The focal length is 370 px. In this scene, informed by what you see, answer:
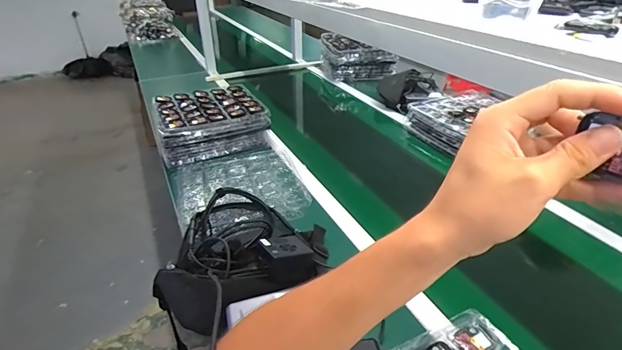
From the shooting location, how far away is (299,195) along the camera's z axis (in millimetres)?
844

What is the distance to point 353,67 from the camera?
1.563 m

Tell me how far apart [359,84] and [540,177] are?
1.435 metres

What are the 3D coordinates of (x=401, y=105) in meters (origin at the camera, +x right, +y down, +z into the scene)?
(0.309, -0.237, 1.271)

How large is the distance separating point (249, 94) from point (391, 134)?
1.973 ft

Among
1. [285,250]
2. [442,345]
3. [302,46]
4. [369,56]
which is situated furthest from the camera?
[302,46]

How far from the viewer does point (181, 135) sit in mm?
938

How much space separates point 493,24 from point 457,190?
30.5 centimetres

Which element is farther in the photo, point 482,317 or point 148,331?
point 148,331

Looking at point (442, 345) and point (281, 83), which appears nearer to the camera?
point (442, 345)

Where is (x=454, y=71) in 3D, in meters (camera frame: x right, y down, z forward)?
(0.282, -0.202, 0.733)

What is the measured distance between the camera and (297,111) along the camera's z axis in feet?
6.603

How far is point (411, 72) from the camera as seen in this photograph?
135.7 cm

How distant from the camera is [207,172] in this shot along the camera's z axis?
37.51 inches

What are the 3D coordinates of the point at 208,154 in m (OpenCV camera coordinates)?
(-0.275, -0.055, 1.003)

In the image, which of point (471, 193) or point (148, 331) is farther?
point (148, 331)

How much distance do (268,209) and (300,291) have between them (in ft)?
1.424

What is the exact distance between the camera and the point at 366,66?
1.567 meters

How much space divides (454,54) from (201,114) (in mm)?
644

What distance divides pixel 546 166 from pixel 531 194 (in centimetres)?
1.9

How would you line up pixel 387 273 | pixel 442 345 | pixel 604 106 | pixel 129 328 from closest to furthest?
pixel 604 106 → pixel 387 273 → pixel 442 345 → pixel 129 328

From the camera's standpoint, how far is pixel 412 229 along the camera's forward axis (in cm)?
26.7

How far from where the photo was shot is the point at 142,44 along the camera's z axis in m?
1.990
